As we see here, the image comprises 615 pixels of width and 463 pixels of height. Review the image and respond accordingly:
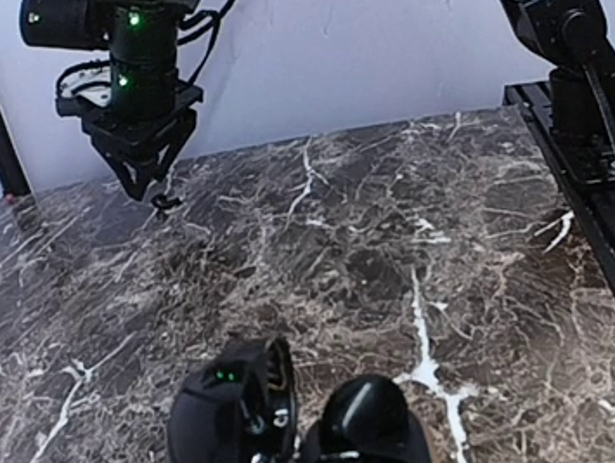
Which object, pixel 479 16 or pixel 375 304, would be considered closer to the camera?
pixel 375 304

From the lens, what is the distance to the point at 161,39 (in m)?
0.437

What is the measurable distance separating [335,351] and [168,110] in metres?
0.270

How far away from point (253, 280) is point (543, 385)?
0.730 ft

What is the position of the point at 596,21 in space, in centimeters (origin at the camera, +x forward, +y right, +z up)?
(40.7, 22.2, 16.7)

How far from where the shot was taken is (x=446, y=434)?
10.02 inches

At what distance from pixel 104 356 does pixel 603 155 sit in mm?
409

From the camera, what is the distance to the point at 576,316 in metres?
0.300

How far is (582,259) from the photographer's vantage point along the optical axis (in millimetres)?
344

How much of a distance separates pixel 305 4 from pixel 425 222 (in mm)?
376

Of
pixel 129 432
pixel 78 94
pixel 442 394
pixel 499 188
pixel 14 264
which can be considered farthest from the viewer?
pixel 14 264

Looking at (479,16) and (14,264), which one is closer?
(14,264)

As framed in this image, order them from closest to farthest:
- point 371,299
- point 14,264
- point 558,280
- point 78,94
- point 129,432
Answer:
point 129,432 → point 558,280 → point 371,299 → point 78,94 → point 14,264

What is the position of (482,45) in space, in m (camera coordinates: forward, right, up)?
(0.671, 0.207, 0.225)

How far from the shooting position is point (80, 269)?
0.510m

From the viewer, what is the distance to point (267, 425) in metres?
0.084

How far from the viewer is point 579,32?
0.404 m

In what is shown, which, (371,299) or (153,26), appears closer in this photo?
(371,299)

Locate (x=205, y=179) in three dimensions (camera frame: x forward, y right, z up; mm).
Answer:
(632, -110, 56)

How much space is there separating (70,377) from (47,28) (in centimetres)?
26.3

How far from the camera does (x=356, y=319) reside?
350 mm

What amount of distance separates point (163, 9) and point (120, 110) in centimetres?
9.8

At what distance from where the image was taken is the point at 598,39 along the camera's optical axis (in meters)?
0.407
